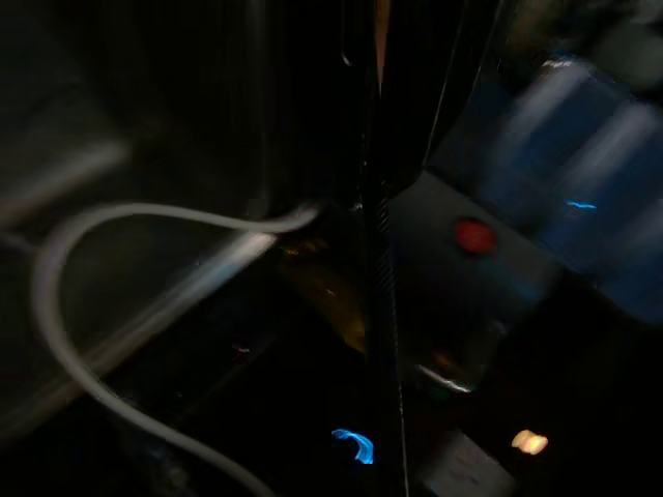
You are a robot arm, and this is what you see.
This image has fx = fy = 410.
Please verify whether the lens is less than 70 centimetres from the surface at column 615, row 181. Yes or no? Yes
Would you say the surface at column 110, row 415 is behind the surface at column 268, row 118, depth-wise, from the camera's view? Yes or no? Yes
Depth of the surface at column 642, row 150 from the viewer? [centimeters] 50.2 centimetres
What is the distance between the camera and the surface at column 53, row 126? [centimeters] 42.2 centimetres
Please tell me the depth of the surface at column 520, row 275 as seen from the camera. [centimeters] 40.4 centimetres
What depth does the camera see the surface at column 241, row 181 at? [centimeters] 43.6 centimetres
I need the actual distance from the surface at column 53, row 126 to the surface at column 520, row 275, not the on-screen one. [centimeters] 50.6 centimetres
